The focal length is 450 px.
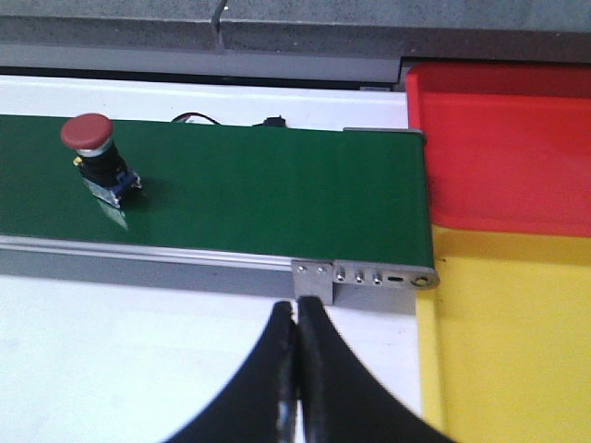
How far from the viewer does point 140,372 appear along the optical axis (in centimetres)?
37.6

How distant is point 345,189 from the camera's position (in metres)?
0.395

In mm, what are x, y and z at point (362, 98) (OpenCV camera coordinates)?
(88, -142, 576)

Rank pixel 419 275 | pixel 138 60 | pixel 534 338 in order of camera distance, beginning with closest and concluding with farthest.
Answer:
pixel 419 275
pixel 534 338
pixel 138 60

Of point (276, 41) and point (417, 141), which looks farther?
point (276, 41)

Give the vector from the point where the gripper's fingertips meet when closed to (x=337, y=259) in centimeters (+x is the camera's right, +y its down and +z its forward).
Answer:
(3.2, 0.6, 23.5)

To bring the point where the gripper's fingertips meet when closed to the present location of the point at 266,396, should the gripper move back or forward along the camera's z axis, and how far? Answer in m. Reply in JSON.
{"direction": "back", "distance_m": 0.045}

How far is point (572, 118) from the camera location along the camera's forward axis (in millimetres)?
530

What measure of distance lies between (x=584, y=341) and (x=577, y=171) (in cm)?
19.5

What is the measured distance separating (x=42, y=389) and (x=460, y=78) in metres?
0.537

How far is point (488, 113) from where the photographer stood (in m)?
0.545

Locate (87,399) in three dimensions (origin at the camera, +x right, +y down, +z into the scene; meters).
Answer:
(-0.164, 0.150, 0.366)

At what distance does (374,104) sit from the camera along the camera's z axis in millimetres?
567

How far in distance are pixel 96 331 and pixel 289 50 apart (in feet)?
1.229

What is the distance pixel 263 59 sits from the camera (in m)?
0.576

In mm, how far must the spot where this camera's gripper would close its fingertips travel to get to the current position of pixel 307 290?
271

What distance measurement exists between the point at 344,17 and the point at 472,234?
0.286 meters

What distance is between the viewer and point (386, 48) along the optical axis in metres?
0.530

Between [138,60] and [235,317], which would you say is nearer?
[235,317]

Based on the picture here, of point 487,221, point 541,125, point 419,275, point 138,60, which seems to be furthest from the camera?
point 138,60

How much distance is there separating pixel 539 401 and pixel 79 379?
0.360 meters

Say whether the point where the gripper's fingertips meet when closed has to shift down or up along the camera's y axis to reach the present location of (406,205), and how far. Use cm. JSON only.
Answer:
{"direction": "up", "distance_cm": 3.7}

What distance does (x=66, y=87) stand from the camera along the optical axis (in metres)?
0.621

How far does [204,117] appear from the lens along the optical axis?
0.565 m

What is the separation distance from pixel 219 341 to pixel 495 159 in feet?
1.134

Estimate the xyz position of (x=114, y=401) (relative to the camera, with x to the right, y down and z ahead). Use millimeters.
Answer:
(-141, 151, 363)

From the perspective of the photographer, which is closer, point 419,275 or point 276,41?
point 419,275
